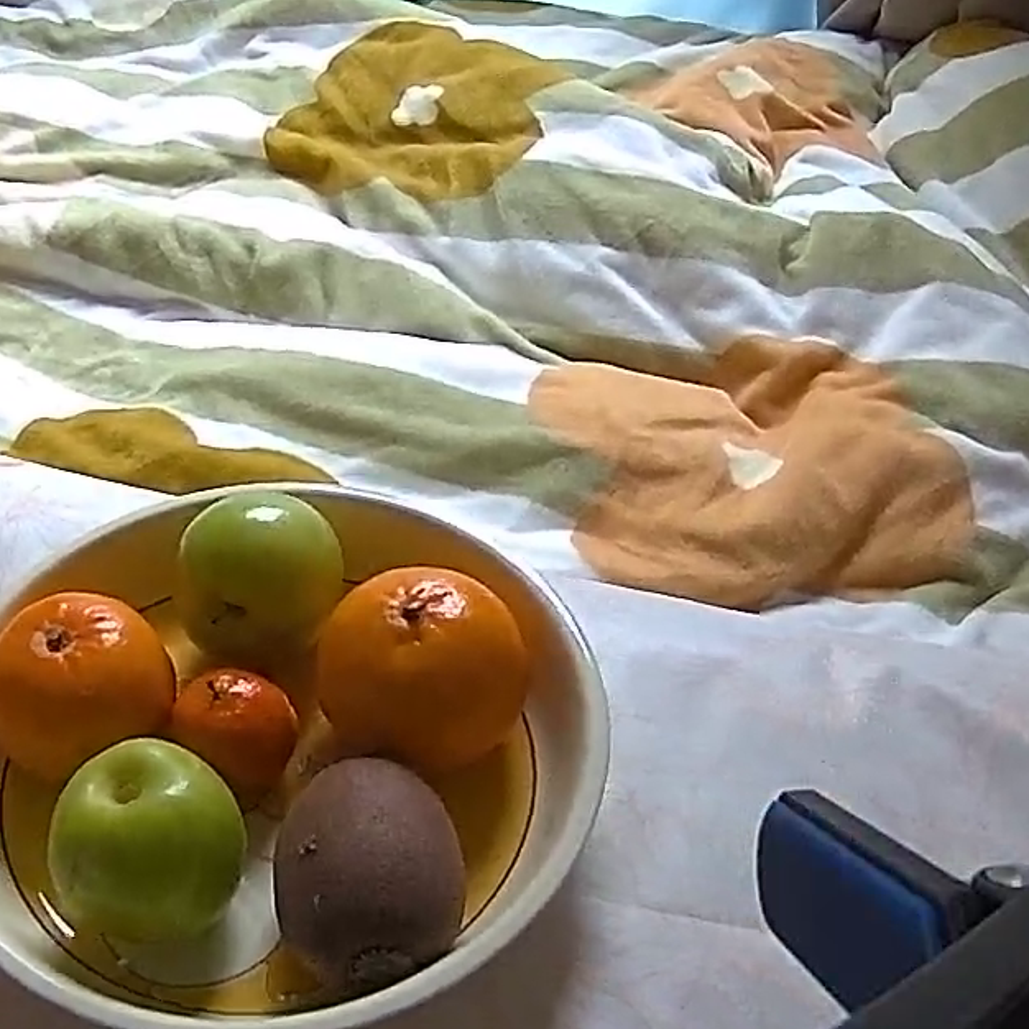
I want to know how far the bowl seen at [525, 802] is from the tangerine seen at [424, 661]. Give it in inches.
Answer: 2
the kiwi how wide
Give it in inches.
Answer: 2
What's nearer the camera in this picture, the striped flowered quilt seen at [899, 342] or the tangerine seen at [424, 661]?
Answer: tangerine
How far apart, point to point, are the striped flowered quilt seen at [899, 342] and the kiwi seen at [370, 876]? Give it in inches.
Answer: 24
